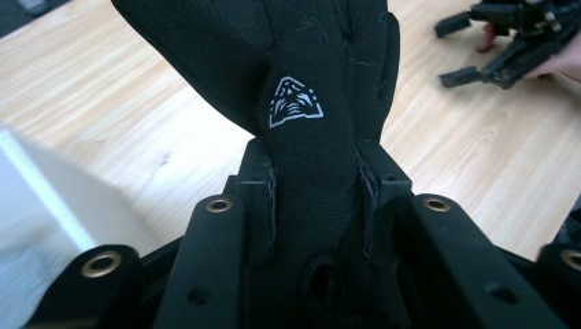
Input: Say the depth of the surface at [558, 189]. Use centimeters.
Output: Around 34.0 cm.
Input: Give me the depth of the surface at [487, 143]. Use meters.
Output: Around 0.356 m.
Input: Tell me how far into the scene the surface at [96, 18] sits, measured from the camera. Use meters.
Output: Around 0.363 m.
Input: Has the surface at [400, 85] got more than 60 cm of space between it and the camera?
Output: Nope.
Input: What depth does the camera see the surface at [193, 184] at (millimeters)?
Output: Around 307 mm.
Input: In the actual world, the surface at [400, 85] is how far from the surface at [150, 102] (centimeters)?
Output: Around 30.0 cm.
